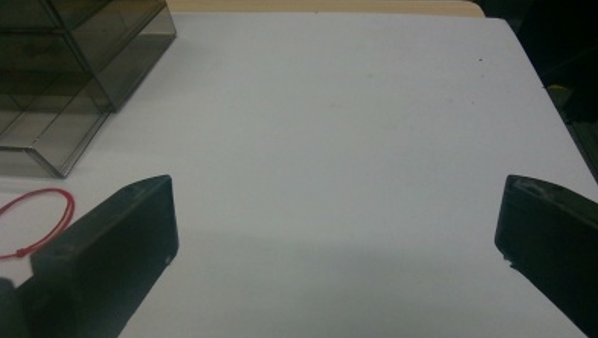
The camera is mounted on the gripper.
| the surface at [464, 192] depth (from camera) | 201 millimetres |
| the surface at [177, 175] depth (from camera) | 225 millimetres |
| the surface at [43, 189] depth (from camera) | 224 millimetres |
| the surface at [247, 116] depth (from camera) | 262 millimetres |
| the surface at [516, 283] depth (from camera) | 162 millimetres |
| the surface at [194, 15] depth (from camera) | 391 millimetres |
